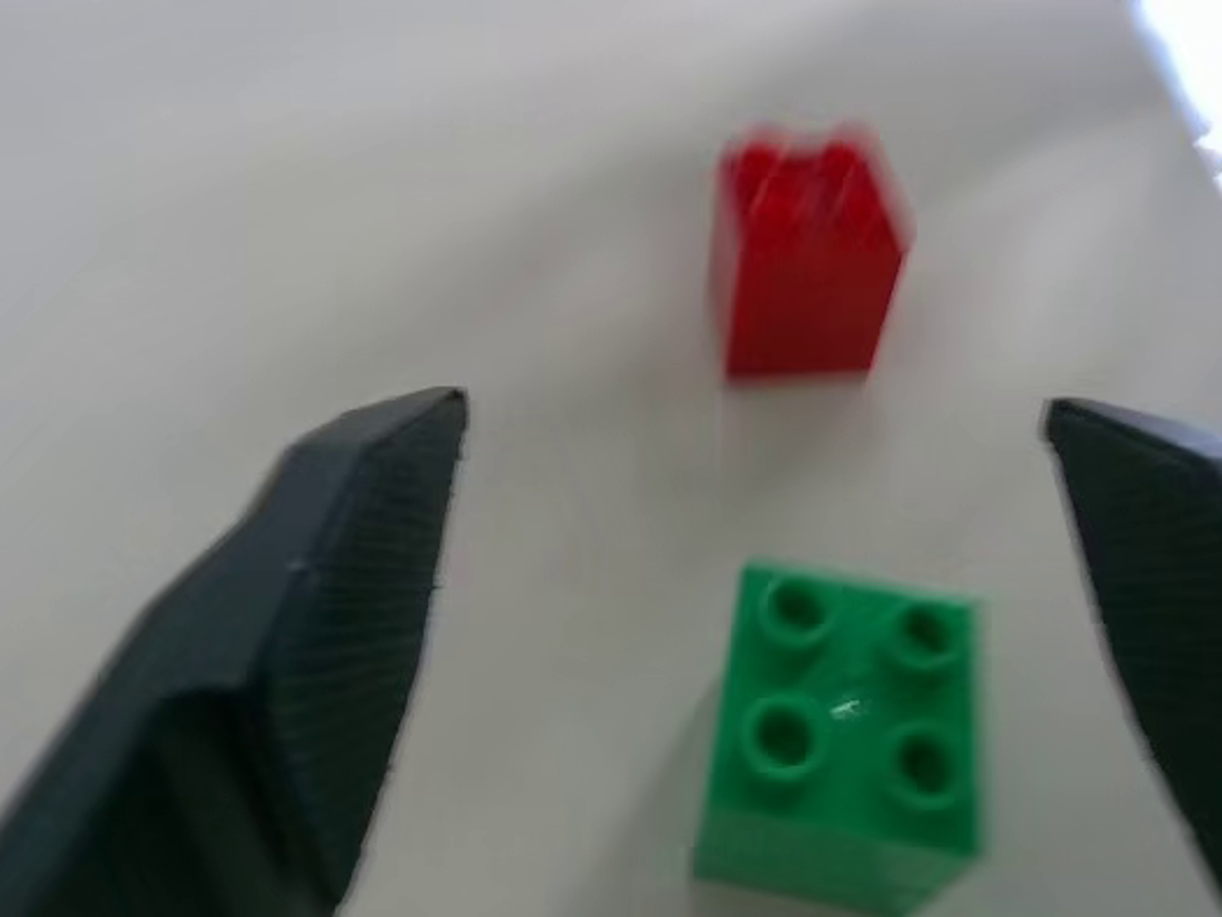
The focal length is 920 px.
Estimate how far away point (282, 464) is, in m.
0.077
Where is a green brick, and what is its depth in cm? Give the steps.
Pixel: (841, 799)
Edges: (718, 722), (978, 765)
Apparent size = √((978 − 718)² + (765 − 722)²) = 264 px
True size ≈ 3.2 cm
Distance from the camera = focal length × true size ÷ apparent size = 920 × 3.2 ÷ 264 = 11.2 cm
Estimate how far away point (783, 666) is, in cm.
12.2
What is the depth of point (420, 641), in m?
0.083
